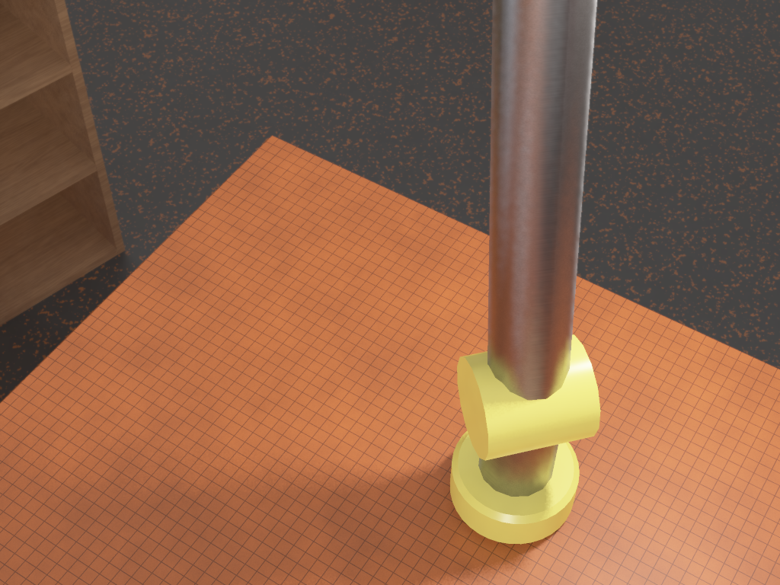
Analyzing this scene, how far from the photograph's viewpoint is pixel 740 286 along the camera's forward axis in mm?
1892

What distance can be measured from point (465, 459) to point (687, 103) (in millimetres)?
1489

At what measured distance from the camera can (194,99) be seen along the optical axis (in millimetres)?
2159

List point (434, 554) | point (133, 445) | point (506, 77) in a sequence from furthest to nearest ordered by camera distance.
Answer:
point (133, 445), point (434, 554), point (506, 77)

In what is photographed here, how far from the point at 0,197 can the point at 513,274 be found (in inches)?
48.66

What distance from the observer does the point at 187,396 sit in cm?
89.2

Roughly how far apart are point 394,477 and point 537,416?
16.0 centimetres

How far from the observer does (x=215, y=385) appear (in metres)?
0.899

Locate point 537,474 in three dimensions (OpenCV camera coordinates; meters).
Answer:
(0.094, 0.116, 0.784)

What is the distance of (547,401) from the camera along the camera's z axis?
2.378 ft

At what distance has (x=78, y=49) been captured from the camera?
2244mm

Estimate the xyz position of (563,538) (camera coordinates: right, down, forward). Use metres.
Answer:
(0.116, 0.165, 0.821)

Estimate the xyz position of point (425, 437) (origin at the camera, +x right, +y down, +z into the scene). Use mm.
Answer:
(25, 103, 871)

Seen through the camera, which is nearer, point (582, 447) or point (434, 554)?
point (434, 554)

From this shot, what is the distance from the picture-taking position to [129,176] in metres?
2.037

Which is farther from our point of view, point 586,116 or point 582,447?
point 582,447

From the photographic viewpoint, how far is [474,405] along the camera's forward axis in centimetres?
74.1

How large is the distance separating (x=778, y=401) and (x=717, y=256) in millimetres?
1073

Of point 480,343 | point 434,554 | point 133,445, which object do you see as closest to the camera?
point 434,554

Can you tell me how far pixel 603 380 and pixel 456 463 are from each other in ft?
0.493

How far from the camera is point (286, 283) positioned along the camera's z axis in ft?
3.153

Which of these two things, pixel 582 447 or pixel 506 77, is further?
pixel 582 447

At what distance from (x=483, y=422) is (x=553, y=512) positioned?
4.26 inches
